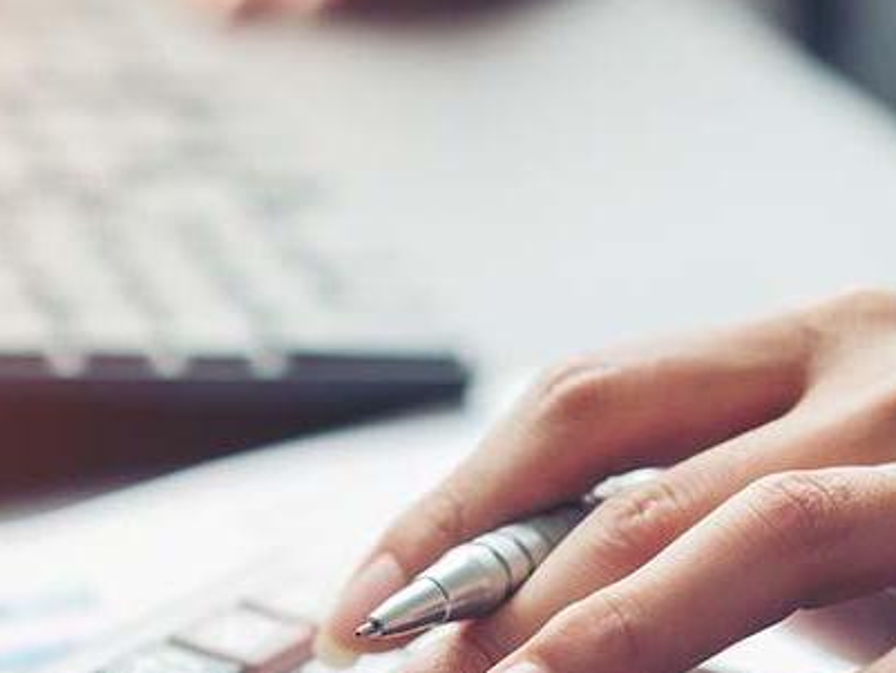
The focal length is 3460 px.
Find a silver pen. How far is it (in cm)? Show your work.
Location: (483, 569)
Endpoints: (356, 636), (655, 470)
Size in the image = √((655 - 356)² + (636 - 470)²) = 342 px
True size ≈ 4.6 cm
Distance = focal length × true size / size in the image = 3460 × 4.6 / 342 = 46.5 cm
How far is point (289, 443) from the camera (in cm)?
57.7
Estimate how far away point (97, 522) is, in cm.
54.8
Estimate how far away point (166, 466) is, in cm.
56.9
